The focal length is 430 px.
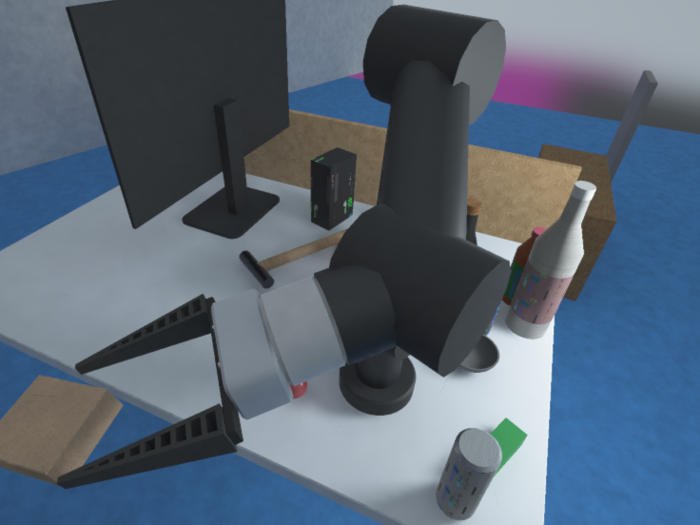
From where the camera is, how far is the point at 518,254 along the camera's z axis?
823mm

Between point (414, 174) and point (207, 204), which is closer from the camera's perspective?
point (414, 174)

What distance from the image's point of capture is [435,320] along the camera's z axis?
0.272m

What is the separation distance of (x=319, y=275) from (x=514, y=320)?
61.2 cm

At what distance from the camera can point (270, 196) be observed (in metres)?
1.154

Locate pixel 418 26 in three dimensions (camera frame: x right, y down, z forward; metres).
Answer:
(0.062, -0.211, 0.384)

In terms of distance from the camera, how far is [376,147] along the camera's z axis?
1290 mm

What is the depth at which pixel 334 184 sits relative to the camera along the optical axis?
3.247ft

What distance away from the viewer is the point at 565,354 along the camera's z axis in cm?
198.3

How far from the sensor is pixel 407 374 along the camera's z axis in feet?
2.276

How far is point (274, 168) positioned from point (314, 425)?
1.025 metres

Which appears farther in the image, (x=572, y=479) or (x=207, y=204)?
(x=572, y=479)

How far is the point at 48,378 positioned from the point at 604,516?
1.720 m

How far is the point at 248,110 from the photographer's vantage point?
3.407 feet

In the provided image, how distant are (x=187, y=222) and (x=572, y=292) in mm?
1963

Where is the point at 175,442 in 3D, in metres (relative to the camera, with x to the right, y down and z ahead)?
(-0.103, 0.107, 0.256)

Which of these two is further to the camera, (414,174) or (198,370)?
(198,370)
